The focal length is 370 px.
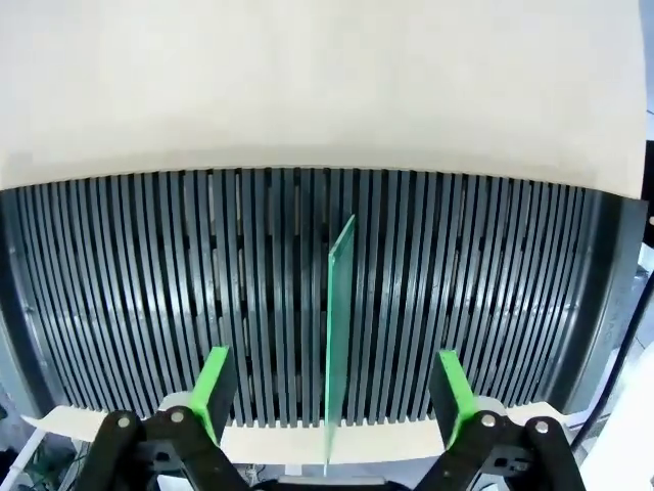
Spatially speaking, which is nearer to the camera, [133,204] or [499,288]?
[133,204]

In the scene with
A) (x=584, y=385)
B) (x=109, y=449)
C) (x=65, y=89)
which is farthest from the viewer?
(x=584, y=385)

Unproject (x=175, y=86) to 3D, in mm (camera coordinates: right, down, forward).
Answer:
(-92, -102, 192)

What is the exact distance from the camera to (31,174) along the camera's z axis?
19.8 cm

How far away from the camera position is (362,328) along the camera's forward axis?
0.738 feet

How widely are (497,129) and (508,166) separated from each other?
26 millimetres

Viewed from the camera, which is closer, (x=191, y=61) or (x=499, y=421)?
(x=499, y=421)

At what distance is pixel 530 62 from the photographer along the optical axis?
196mm

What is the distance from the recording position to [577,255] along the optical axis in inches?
8.49

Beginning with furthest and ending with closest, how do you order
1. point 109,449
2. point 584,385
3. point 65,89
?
point 584,385
point 65,89
point 109,449

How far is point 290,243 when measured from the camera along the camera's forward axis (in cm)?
20.3

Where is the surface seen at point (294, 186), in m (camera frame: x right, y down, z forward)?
(-0.017, -0.038, 0.197)

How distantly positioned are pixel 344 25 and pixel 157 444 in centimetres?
22.2

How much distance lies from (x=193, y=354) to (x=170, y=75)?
0.176 meters

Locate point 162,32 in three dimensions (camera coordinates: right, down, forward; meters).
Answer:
(-0.101, -0.137, 0.180)

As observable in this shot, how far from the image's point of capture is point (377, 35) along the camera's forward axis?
0.622 ft

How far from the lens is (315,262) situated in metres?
0.207

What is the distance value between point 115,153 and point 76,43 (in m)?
0.089

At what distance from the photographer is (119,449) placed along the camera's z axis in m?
0.076

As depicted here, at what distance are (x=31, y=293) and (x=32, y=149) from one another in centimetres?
10.3

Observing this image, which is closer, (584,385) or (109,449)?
(109,449)

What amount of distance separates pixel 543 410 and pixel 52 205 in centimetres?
43.6

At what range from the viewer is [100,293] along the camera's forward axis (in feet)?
0.673
